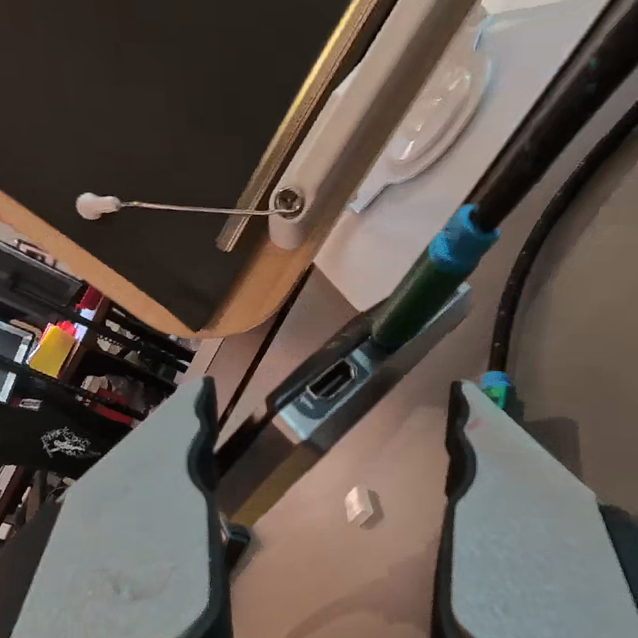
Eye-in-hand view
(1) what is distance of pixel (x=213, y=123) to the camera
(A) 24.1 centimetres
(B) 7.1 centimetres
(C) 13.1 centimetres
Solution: A
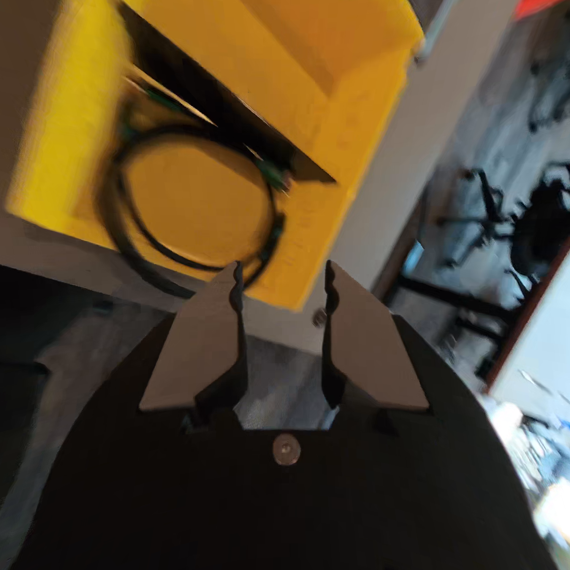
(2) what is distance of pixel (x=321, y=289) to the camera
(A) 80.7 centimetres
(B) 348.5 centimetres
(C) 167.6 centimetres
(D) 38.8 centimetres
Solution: D
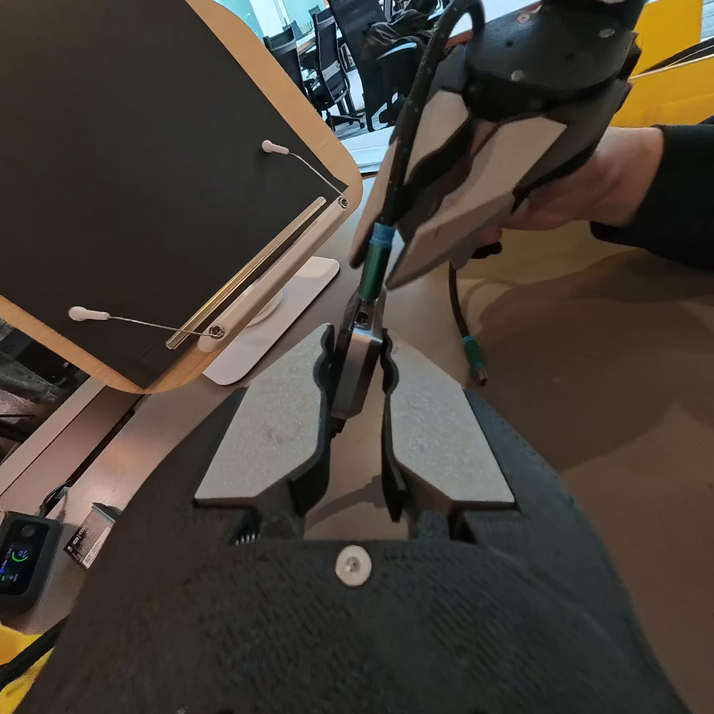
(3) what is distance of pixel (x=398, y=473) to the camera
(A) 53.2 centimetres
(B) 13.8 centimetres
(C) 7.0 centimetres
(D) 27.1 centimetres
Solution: C
